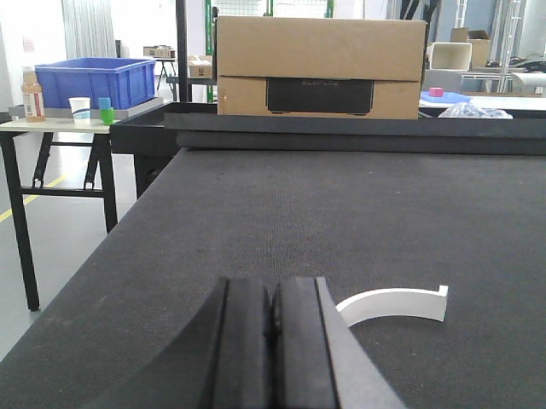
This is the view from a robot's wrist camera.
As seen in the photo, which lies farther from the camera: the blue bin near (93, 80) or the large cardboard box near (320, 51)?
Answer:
the blue bin
